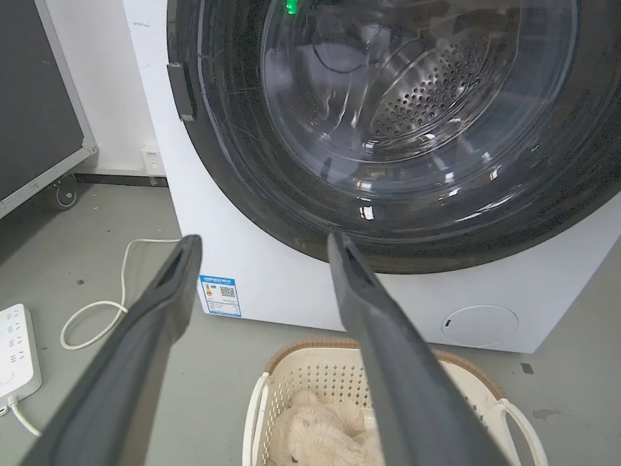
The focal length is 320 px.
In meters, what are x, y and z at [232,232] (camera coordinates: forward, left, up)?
(0.492, 0.124, 0.000)

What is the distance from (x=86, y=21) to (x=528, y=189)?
1144mm

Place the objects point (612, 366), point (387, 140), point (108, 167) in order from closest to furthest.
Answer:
point (387, 140), point (612, 366), point (108, 167)

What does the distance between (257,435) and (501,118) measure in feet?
1.529

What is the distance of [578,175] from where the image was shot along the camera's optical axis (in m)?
0.341

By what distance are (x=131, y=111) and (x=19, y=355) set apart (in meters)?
0.771

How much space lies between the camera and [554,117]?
34.1 cm

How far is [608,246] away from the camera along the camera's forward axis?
43.8 cm

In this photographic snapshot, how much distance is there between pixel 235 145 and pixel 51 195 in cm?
98.9

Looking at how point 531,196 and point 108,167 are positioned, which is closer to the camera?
point 531,196

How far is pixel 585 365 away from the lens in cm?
60.8

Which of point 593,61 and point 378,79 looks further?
point 378,79

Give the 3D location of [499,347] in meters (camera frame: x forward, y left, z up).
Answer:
(0.593, -0.330, -0.203)

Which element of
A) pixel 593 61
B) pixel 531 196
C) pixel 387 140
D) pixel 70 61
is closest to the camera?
pixel 593 61

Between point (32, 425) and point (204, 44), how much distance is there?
0.660 meters

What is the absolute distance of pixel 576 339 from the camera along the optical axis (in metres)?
0.651

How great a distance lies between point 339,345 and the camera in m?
0.458

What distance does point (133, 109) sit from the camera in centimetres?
96.6

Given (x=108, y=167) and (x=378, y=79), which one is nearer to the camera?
(x=378, y=79)

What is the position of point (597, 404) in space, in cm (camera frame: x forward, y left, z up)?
(54.9, -47.0, -28.2)

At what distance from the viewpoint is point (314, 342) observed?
0.446 metres

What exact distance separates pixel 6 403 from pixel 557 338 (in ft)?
3.390

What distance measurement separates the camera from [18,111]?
749 mm
